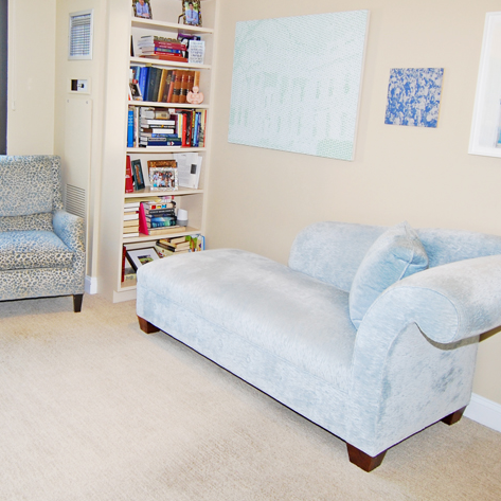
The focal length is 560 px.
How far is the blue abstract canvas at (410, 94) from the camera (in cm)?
301.4
